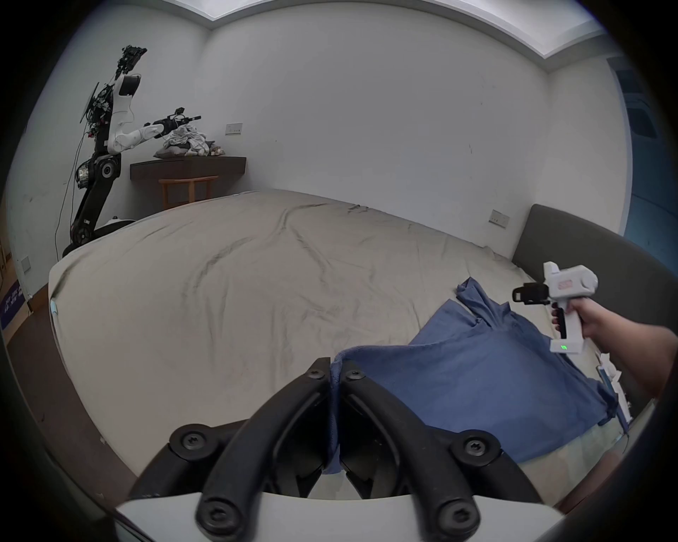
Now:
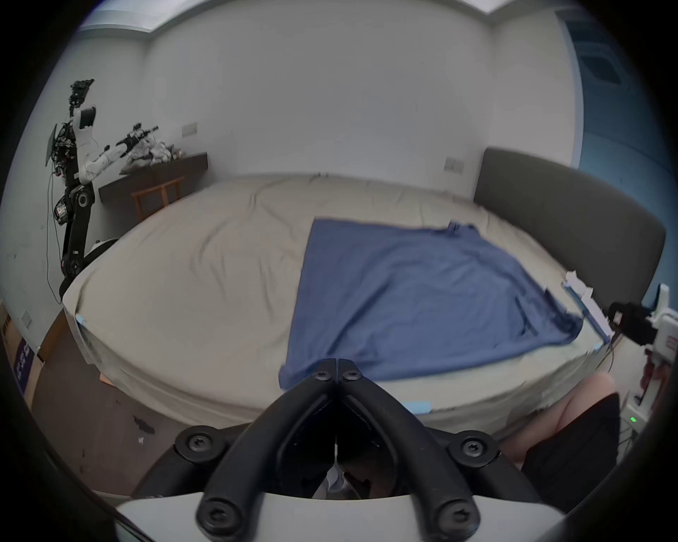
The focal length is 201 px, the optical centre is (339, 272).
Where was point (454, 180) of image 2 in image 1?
[496, 235]
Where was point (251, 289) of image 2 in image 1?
[252, 354]
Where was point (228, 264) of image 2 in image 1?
[230, 303]
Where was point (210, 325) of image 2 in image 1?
[184, 396]
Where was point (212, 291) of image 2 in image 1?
[199, 340]
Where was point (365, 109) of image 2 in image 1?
[418, 145]
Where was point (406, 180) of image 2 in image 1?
[448, 228]
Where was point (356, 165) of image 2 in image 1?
[398, 203]
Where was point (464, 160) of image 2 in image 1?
[510, 214]
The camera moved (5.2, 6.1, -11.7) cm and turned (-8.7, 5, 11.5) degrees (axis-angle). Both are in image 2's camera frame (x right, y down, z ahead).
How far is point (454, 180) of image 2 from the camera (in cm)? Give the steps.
Match in image 1: (496, 235)
Lens distortion: too large to triangulate
Depth ≈ 135.7 cm
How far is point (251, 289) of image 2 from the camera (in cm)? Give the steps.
Match in image 1: (252, 354)
Lens distortion: too large to triangulate
Depth ≈ 35.0 cm
